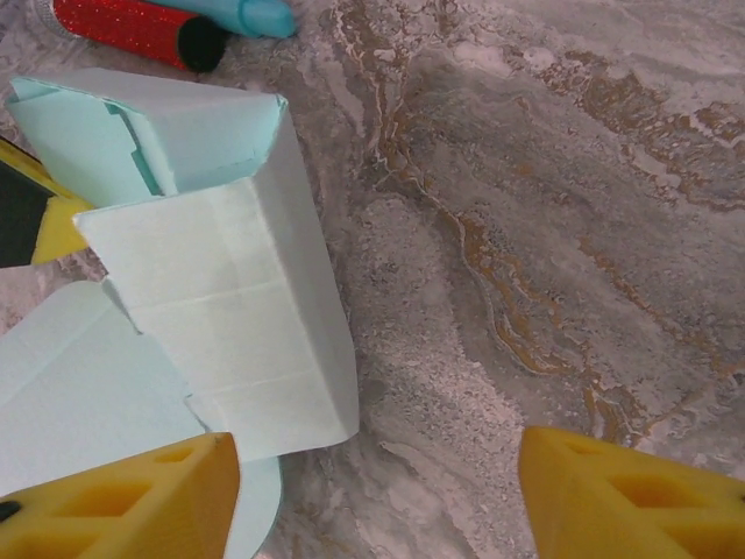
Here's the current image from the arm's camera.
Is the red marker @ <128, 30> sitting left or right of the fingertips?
left
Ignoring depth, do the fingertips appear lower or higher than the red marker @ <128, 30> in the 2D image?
lower
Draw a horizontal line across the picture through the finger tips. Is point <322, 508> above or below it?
below
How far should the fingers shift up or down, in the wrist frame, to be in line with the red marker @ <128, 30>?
up by 9.8 cm
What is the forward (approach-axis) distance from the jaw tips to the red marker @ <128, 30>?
~33.3 cm
